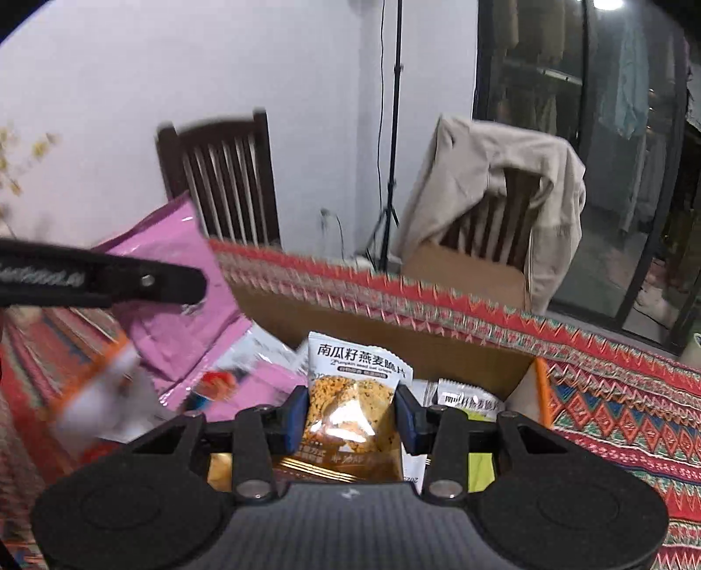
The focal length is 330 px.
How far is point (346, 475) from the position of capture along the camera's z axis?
0.112m

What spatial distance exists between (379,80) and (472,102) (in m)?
0.480

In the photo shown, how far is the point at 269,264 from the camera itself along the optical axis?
1.558 feet

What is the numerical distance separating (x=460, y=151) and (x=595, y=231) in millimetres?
1449

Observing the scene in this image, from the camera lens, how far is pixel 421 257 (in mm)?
976

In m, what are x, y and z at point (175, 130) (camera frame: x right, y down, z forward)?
(-0.418, -0.439, 0.594)

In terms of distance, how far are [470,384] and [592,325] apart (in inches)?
74.05

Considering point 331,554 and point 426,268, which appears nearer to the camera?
point 331,554

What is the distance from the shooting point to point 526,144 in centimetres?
76.0

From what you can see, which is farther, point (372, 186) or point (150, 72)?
point (372, 186)

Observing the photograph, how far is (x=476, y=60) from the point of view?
44.59 inches

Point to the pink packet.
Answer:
[172, 337]

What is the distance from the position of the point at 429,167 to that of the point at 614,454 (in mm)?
950

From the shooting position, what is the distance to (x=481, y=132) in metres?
0.808

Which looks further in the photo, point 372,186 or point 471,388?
point 372,186

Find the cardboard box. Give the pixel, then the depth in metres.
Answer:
(394, 338), 0.264 metres

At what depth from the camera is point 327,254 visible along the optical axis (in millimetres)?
1664

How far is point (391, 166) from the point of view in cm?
140.1

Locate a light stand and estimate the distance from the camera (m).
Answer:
[394, 132], 1.276 m

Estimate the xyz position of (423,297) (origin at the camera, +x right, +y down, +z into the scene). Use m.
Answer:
(0.093, -0.025, 0.411)
